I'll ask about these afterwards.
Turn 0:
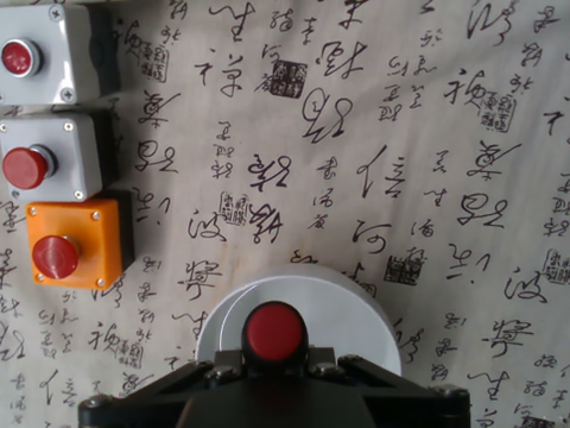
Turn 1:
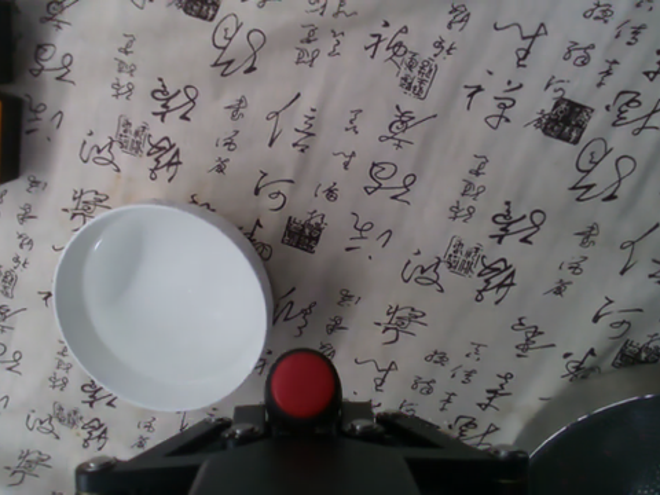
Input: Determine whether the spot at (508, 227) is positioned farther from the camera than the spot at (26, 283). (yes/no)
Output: no
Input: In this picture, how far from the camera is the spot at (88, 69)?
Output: Close to 52.6cm.
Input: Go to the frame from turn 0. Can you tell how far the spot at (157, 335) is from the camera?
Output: 57.2cm.
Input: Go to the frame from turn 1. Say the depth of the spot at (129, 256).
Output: I'd say 54.8cm.
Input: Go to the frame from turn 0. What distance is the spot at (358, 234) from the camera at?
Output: That's 50.7cm.
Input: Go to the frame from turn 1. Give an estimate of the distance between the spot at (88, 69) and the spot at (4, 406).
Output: ~37.0cm
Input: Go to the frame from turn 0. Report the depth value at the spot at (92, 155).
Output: Roughly 47.1cm.
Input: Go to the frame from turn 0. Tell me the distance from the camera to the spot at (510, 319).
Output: Around 51.3cm.
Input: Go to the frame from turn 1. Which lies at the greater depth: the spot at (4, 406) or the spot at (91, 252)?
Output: The spot at (4, 406) lies farther out.
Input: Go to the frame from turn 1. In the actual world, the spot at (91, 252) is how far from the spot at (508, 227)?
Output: I get 34.9cm.
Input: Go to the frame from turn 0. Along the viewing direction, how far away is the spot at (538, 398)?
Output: Its depth is about 53.6cm.
